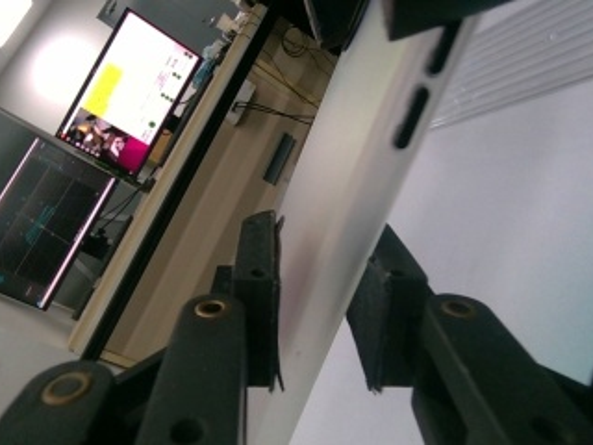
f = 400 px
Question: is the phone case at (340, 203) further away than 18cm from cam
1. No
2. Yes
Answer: 1.

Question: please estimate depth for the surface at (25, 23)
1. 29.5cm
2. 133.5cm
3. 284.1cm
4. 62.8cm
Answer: 3.

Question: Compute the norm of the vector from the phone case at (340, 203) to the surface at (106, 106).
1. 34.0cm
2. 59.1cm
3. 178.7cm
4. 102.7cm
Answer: 3.

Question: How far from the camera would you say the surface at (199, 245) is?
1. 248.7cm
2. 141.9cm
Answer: 2.

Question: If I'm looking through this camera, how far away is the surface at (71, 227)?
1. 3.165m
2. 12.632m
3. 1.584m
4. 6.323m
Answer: 3.

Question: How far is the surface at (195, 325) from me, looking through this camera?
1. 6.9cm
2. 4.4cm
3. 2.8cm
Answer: 1.

